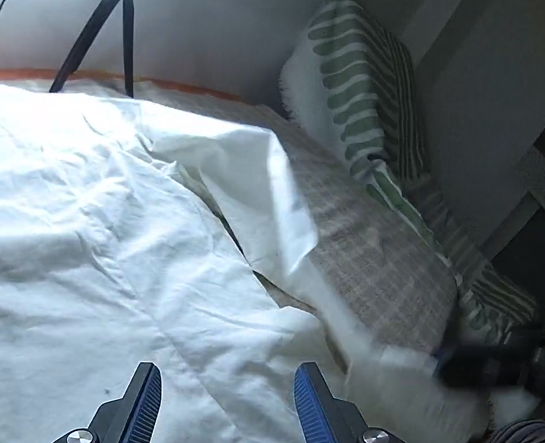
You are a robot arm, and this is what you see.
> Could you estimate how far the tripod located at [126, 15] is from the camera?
about 39.6 centimetres
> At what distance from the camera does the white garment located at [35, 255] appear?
about 17.1 centimetres
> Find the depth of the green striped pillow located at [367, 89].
about 75.7 centimetres
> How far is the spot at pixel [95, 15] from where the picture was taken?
about 36.5 centimetres
